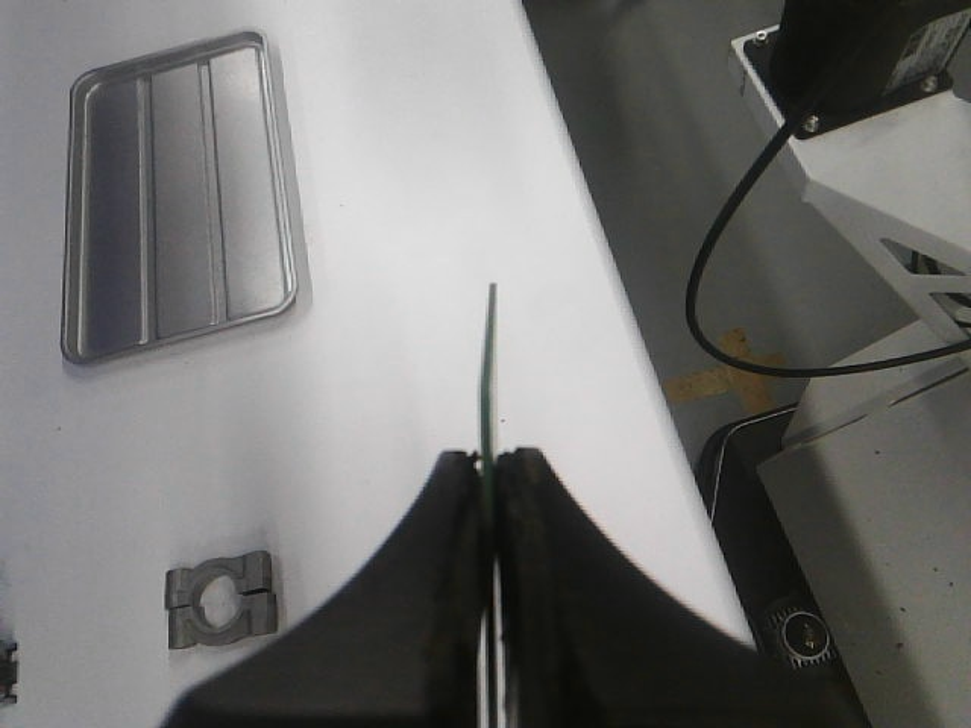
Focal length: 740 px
the metal tray near (179, 251) width	143 millimetres
the metal tray near (179, 251) range from camera	466 millimetres
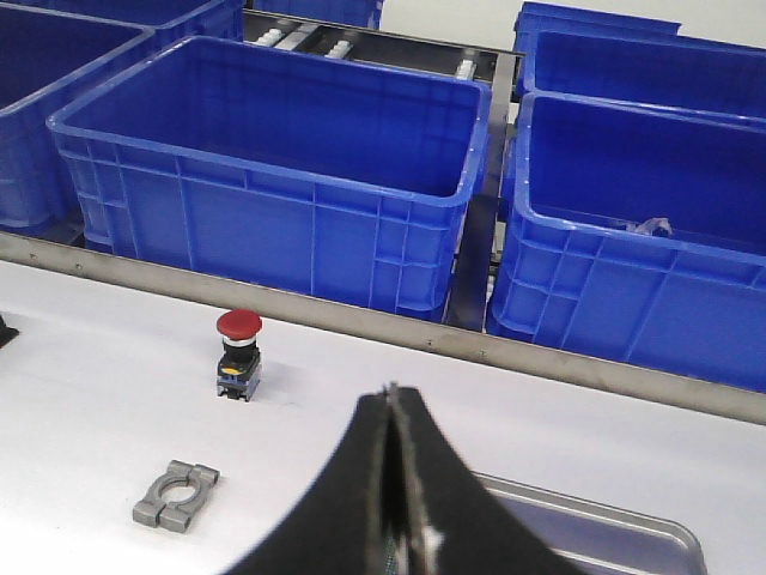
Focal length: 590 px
the small blue bin near (299, 173) width	403 millimetres
the small blue bin near (299, 173) range from camera	550 millimetres
